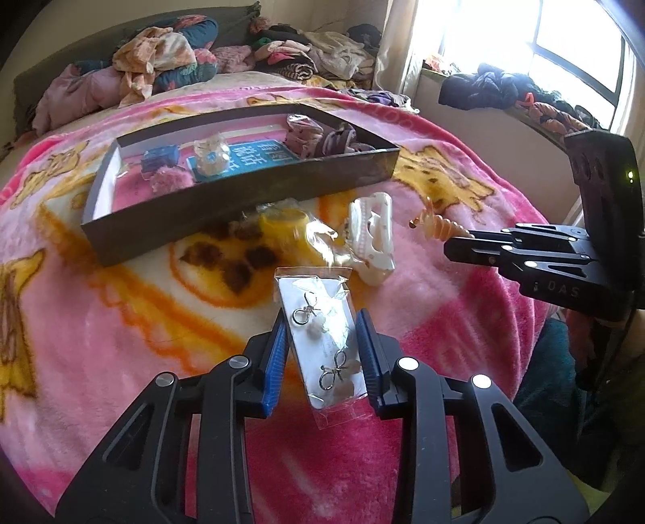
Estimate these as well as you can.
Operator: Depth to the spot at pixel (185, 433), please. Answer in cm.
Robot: 5.4 cm.
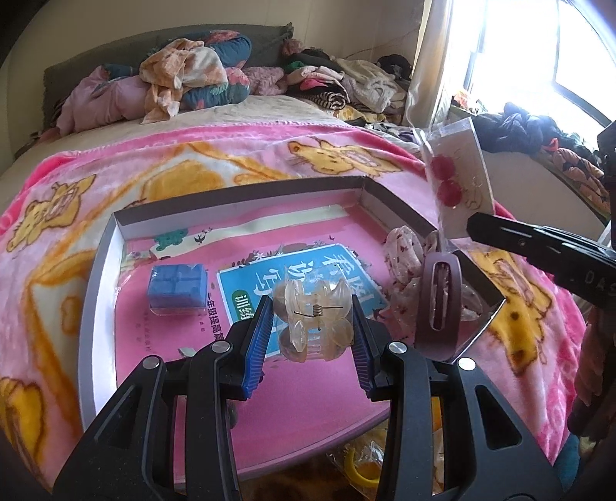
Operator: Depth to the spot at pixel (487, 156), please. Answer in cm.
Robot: 116.1 cm.
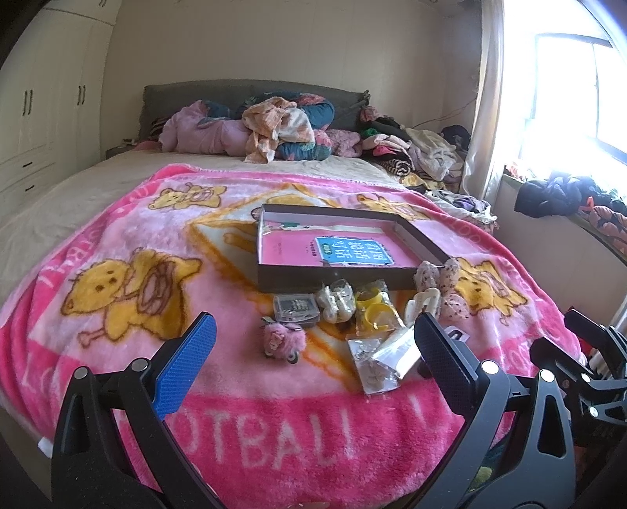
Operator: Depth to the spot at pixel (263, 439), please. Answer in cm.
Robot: 14.5 cm.
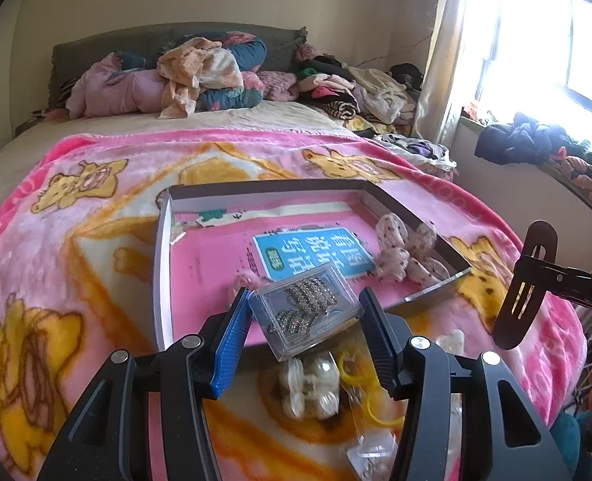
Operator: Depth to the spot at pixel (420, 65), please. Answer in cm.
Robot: 155.4 cm.
